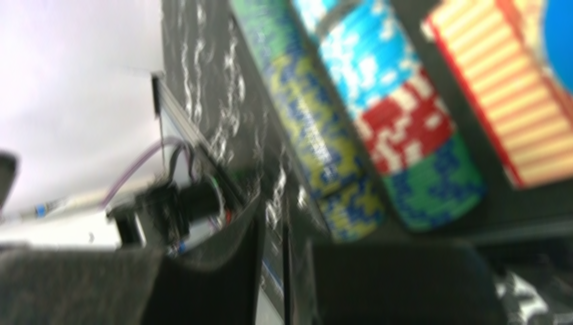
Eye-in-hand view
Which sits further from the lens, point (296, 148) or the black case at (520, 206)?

Point (296, 148), I'd say.

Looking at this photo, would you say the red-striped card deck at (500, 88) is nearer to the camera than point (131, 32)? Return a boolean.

true

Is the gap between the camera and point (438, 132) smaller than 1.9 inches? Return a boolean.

false

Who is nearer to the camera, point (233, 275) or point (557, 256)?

The nearer one is point (233, 275).

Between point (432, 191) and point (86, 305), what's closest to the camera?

Point (86, 305), by the look of it.

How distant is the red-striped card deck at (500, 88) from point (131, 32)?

The distance is about 23.3 inches.

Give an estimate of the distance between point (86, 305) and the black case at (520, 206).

It's about 4.9 inches.

